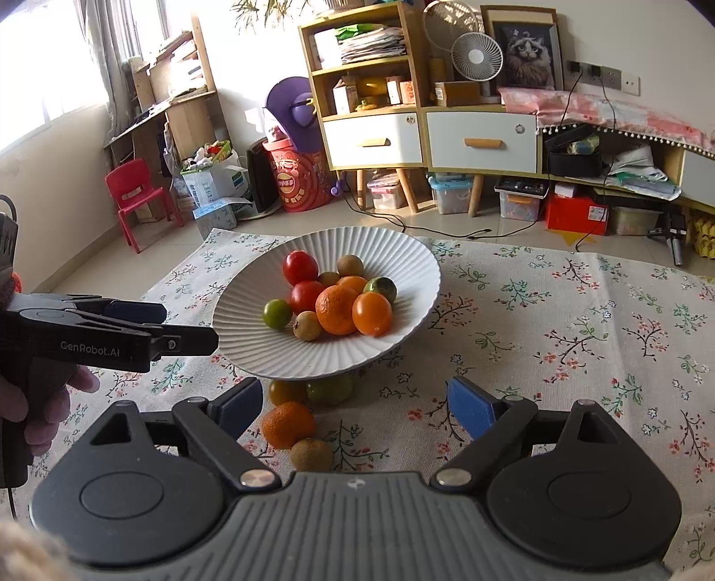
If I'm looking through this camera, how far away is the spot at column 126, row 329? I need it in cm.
14.7 cm.

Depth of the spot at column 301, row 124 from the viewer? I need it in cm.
117.8 cm.

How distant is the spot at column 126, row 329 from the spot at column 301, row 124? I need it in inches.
49.9 in.

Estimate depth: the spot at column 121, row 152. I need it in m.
1.756 m.

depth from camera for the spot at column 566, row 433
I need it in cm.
6.4 cm.

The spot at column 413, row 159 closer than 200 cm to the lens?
Yes.

